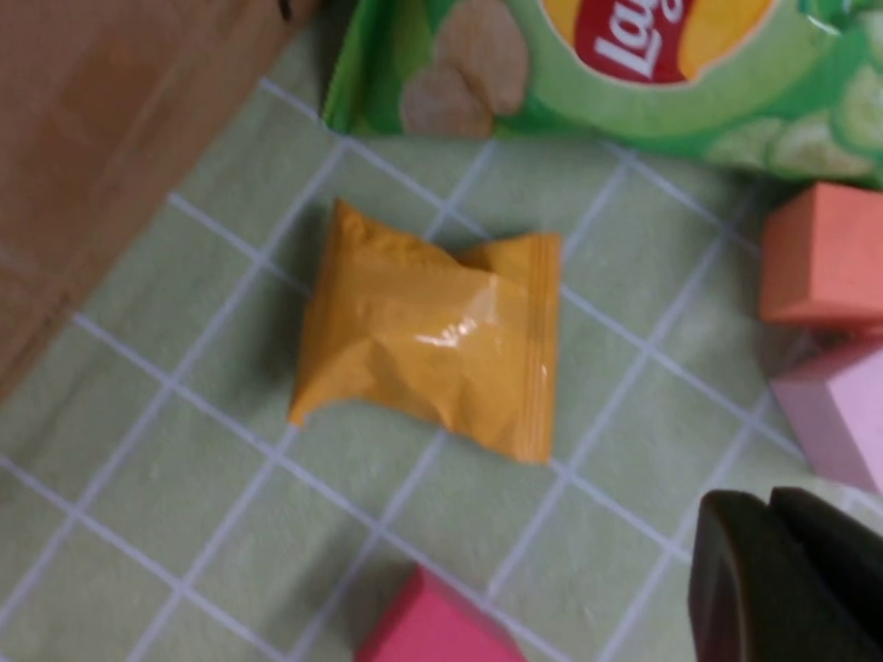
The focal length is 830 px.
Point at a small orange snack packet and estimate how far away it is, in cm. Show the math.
Location: (431, 330)
Edges: (306, 310), (556, 351)
Size in the image = sqrt((556 - 306)^2 + (351 - 310)^2) = 253 px
True size ≈ 8.0 cm
Depth = focal length * true size / size in the image = 830 * 8.0 / 253 = 26.2 cm
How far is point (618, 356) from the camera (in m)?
0.28
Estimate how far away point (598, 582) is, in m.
0.28
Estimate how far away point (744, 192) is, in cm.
29.3
